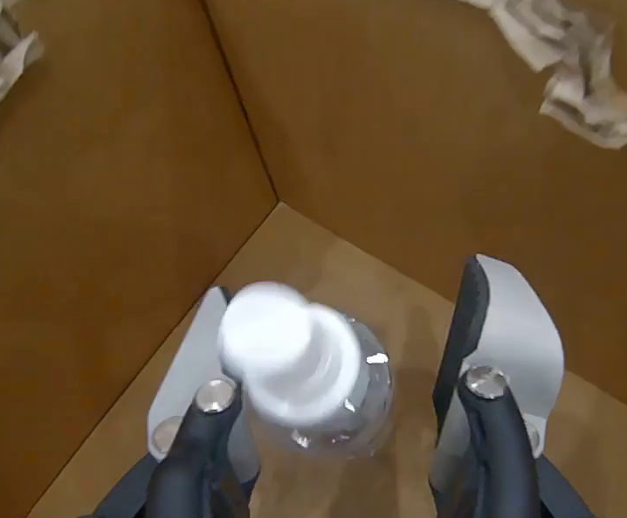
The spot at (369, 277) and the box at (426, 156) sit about 9.1 cm from each other.
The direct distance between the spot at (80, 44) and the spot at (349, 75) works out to 7.6 cm.
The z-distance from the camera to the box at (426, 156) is 13.4 cm.
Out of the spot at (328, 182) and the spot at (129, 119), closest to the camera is the spot at (129, 119).
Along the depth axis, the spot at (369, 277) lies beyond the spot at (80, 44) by 9.0 cm.
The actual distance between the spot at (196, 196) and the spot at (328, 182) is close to 5.6 cm.
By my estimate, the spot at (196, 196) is 18.8 cm from the camera.
